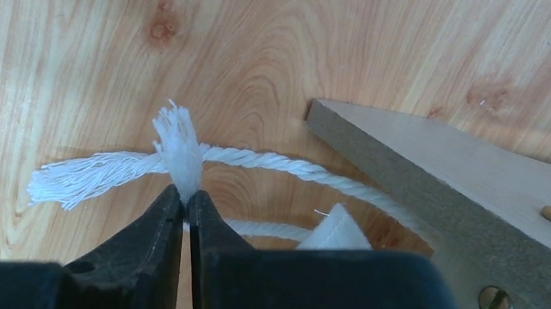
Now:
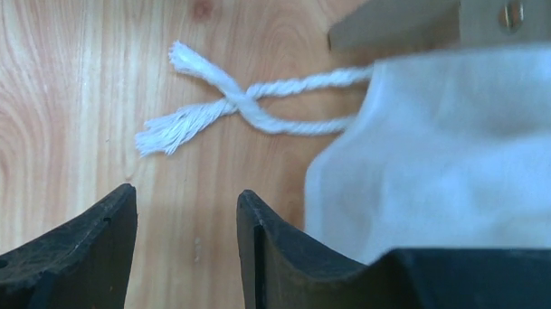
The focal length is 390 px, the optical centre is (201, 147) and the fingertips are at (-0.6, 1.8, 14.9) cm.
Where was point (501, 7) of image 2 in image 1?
[488, 286]
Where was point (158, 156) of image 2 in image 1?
[57, 203]
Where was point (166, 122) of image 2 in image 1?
[74, 169]
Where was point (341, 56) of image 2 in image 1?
[312, 133]
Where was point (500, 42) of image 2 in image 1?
out of view
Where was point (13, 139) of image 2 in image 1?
out of view
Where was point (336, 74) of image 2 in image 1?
[298, 163]
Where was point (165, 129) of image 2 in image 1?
[69, 177]
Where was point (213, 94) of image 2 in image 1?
[147, 141]
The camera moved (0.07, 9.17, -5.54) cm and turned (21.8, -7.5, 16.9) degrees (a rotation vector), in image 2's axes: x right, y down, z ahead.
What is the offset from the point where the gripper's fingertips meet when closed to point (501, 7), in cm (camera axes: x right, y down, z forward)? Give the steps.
Same point in image 1: (488, 286)
Lens distortion: small
Without the rotation = (488, 286) rotated by (-21.8, 7.5, -16.9) degrees = (718, 379)
Shift in y = 379 − 7 = 372 px
Pixels from centre = 379 − 147 = 232 px
Depth = (focal length × move down − pixels from centre × move ahead) / shift = (390 × 9.17 − 232 × (-5.54)) / 372 = (3576.3 − (-1285.28)) / 372 = 4861.58 / 372 = 13.1 cm
Right of the camera ≈ 10.2 cm
Down from the camera ≈ -4.8 cm
Offset = (right, down, depth) − fingertips = (10.2, -4.8, 13.1) − (-0.6, 1.8, 14.9) = (10.8, -6.6, -1.8) cm
Between the fingers? no
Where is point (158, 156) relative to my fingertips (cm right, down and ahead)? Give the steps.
Same point in image 1: (57, 203)
Lens distortion: small
Without the rotation = (57, 203) rotated by (-21.8, 7.5, -16.9) degrees = (143, 404)
Shift in y = 404 − 156 = 248 px
Pixels from centre = 404 − 147 = 257 px
Depth = (focal length × move down − pixels from centre × move ahead) / shift = (390 × 9.17 − 257 × (-5.54)) / 248 = (3576.3 − (-1423.78)) / 248 = 5000.08 / 248 = 20.2 cm
Right of the camera = (x − centre x) × depth / focal length = (158 − 201) × 20.2 / 390 = -2.2 cm
Down from the camera = (y − centre y) × depth / focal length = (156 − 147) × 20.2 / 390 = 0.5 cm
Offset = (right, down, depth) − fingertips = (-2.2, 0.5, 20.2) − (-0.6, 1.8, 14.9) = (-1.6, -1.3, 5.3) cm
Between the fingers? no
